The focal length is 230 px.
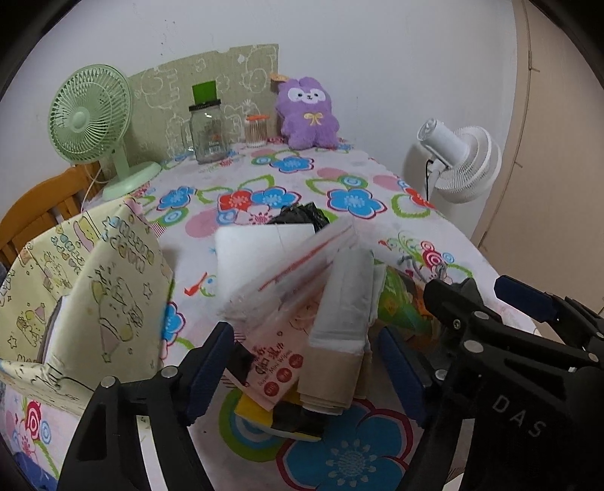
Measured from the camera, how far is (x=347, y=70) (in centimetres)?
48.0

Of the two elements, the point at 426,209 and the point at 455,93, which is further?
the point at 455,93

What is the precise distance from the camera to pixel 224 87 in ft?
1.464

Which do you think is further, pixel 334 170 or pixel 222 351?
pixel 334 170

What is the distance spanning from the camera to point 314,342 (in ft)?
0.390

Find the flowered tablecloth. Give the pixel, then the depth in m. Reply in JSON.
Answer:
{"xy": [302, 181], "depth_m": 0.355}

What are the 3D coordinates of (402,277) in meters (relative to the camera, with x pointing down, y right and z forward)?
(0.010, 0.072, 0.160)

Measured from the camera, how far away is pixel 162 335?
167mm

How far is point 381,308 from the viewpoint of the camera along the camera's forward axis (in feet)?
0.413

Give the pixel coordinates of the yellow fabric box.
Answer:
(94, 287)

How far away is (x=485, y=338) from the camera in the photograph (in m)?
0.063

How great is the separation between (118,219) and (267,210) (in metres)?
0.194

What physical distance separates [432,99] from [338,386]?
2.945 ft

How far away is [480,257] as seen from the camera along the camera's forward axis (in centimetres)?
23.0

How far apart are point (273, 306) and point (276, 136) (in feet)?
1.947

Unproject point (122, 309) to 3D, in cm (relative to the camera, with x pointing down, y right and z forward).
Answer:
(2.9, -11.7, 11.3)

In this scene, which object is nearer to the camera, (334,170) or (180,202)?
(180,202)

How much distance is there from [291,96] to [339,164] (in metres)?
0.224

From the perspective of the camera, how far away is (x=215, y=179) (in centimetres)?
38.2
